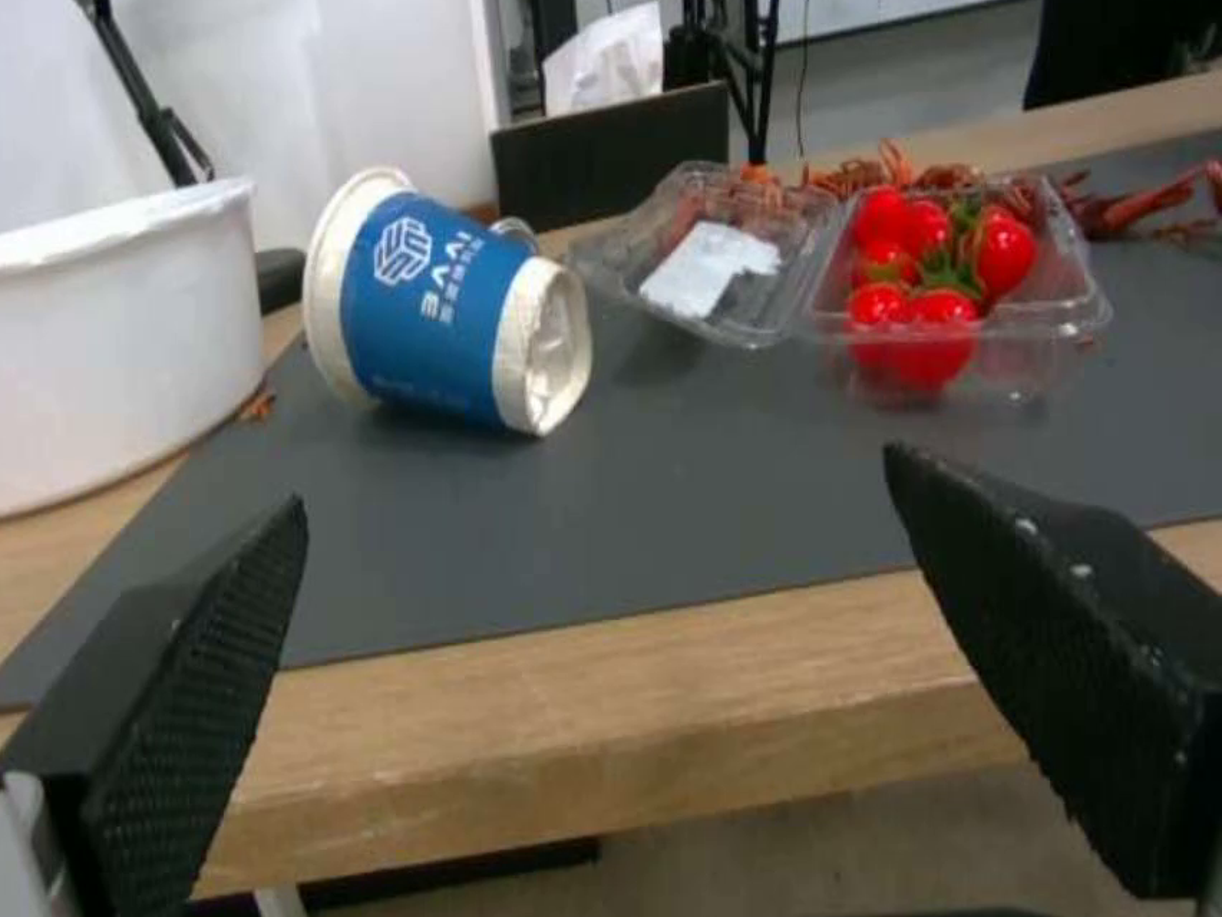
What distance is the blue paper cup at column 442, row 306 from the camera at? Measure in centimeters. 29.3 cm.
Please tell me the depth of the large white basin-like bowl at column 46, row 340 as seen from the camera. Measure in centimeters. 31.2 cm.
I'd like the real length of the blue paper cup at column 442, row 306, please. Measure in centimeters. 13.0 cm.
